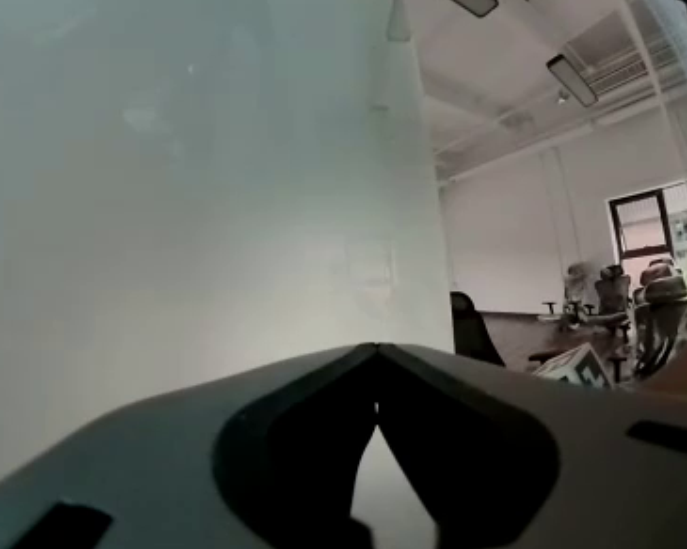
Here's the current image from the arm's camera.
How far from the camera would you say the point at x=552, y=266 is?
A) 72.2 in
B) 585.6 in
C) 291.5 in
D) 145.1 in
D
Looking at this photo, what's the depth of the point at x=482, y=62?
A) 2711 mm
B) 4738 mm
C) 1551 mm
A
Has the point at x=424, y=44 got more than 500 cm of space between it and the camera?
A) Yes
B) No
B
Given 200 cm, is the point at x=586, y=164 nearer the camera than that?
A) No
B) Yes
A
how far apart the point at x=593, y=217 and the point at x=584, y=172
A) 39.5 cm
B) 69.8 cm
B
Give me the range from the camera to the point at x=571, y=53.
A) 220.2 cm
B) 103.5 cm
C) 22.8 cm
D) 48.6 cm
A
